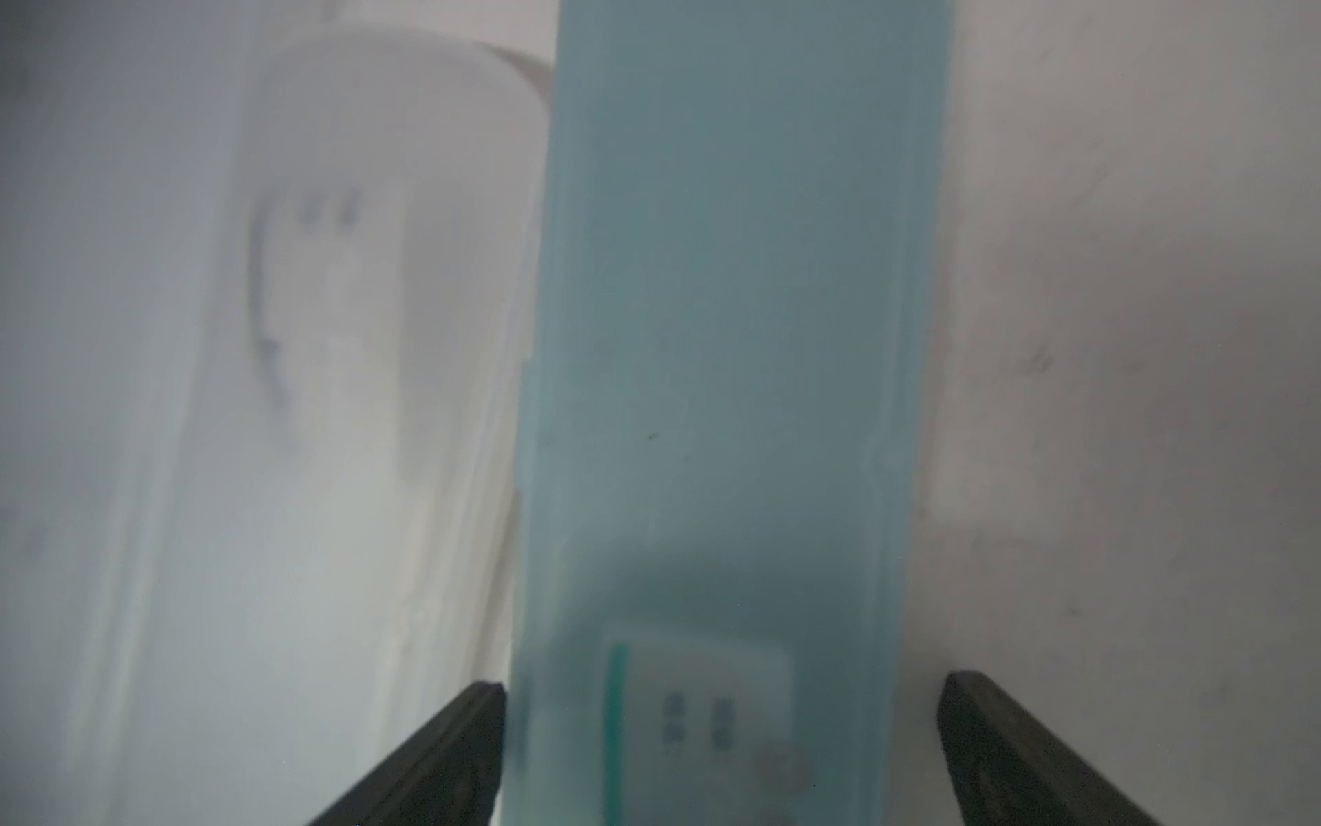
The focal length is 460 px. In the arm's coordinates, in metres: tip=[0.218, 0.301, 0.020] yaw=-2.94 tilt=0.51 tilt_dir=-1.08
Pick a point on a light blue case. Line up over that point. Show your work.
Light blue case: pixel (722, 380)
Where the gripper would land: (708, 661)
Offset right in the image ≈ 0.004 m
Offset up in the image ≈ 0.059 m
Image right, in the arm's axes = (cos(yaw), sin(yaw)) = (cos(-2.94), sin(-2.94)) = (-0.980, -0.200)
Image up, in the arm's axes = (-sin(yaw), cos(yaw)) = (0.200, -0.980)
Move = offset right × image right + offset up × image up = 0.004 × (-0.980, -0.200) + 0.059 × (0.200, -0.980) = (0.008, -0.059) m
Goal = tip + move = (0.218, 0.301) + (0.008, -0.059) = (0.226, 0.242) m
Length of the move = √(0.008² + (-0.059)²) = 0.060 m
Lined up already (within 0.02 m)? 0.060 ≥ 0.02, so no
